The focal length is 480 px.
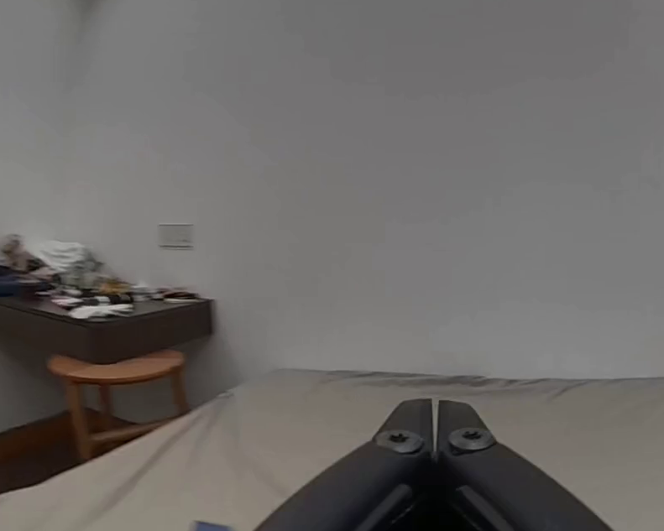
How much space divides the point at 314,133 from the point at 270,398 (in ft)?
3.029

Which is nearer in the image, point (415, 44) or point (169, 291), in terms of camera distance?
point (415, 44)

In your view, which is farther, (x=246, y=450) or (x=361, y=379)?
(x=361, y=379)

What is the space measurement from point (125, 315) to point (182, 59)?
3.666 feet

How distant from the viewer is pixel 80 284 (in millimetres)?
1963

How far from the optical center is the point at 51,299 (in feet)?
5.430

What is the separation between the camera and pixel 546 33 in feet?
4.424

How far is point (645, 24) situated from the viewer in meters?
1.212

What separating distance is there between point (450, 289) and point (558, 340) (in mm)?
396

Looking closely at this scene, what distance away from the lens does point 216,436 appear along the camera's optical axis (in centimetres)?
118.6

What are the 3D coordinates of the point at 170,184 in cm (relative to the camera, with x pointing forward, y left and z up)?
(196.6, 69.3, 31.9)

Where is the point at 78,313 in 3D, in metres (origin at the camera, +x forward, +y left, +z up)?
(1.446, 0.827, -0.175)

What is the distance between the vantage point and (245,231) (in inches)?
72.07

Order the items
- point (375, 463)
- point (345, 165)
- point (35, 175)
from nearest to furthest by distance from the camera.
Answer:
1. point (375, 463)
2. point (345, 165)
3. point (35, 175)

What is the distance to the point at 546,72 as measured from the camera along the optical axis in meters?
1.363

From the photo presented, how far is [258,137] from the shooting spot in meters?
1.783

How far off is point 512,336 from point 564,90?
33.03 inches

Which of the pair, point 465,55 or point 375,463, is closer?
point 375,463

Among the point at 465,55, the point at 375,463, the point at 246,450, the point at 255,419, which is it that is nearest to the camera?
the point at 375,463

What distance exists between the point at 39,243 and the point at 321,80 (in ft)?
5.205

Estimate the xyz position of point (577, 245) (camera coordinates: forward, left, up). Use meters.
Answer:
(1.374, -0.769, 0.049)

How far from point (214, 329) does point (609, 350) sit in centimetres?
146.7

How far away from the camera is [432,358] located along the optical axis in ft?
5.204
